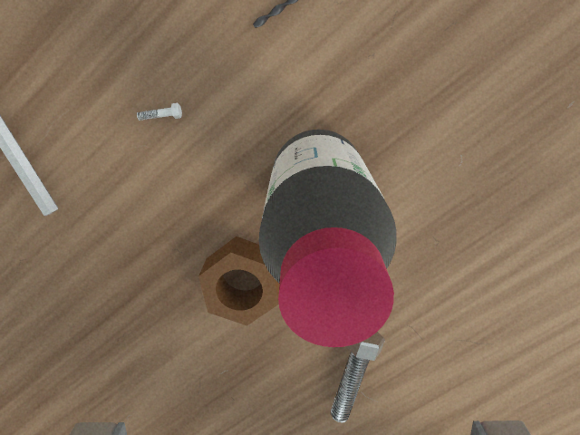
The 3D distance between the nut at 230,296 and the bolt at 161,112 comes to ten centimetres.
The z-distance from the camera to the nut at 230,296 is twenty-four centimetres.
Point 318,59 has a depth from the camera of twenty centimetres.
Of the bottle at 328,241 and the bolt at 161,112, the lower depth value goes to the bottle.
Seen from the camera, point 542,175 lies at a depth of twenty-two centimetres.
